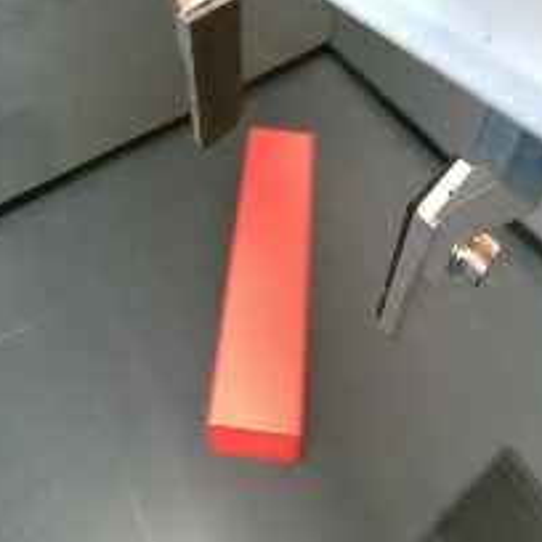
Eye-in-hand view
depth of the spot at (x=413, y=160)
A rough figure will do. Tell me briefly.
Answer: Roughly 30cm.
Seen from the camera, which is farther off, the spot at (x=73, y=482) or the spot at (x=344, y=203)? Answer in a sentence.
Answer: That's the spot at (x=344, y=203).
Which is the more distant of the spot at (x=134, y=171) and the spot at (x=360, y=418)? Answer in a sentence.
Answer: The farther one is the spot at (x=134, y=171).
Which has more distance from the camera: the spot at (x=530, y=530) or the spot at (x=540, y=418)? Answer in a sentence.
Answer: The spot at (x=540, y=418) lies farther out.
